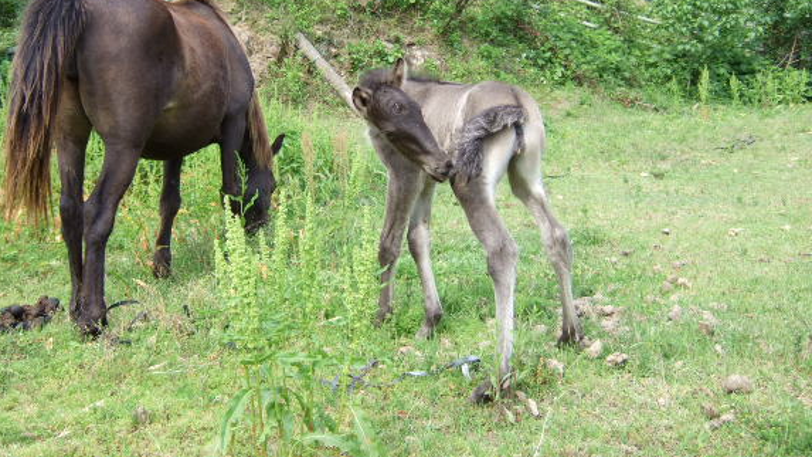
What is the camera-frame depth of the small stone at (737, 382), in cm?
415.6
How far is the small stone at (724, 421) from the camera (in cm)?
389.3
